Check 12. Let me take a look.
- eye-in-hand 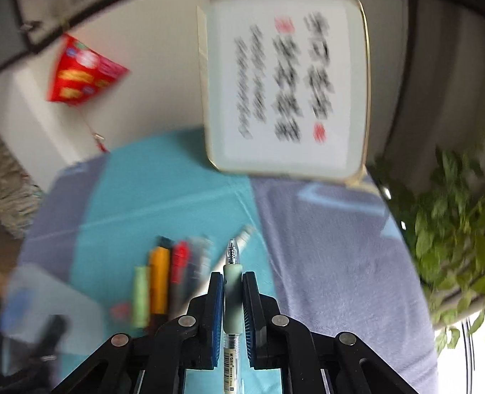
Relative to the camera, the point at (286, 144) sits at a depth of twenty-five centimetres.
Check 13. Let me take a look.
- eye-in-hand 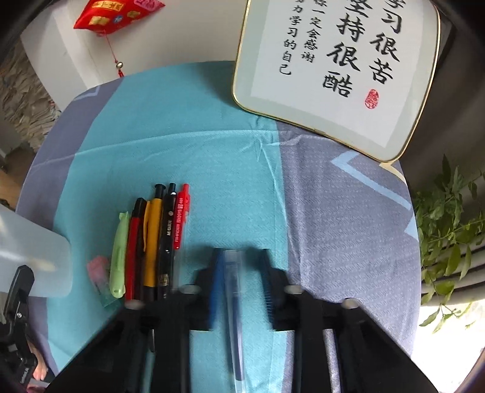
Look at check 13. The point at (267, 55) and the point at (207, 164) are twelve centimetres apart.
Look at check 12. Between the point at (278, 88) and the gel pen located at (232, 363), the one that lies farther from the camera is the point at (278, 88).
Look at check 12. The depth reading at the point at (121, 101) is forty-nine centimetres.
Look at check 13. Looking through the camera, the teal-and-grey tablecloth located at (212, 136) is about sixteen centimetres away.
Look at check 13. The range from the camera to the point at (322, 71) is twelve centimetres.
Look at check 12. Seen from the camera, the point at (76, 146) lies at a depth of fifty-seven centimetres.
